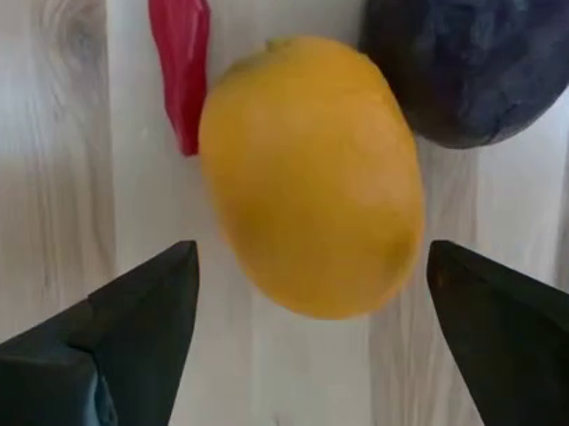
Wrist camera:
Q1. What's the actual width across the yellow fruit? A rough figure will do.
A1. approximately 52 millimeters

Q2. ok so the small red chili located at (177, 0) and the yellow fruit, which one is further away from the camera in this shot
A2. the small red chili

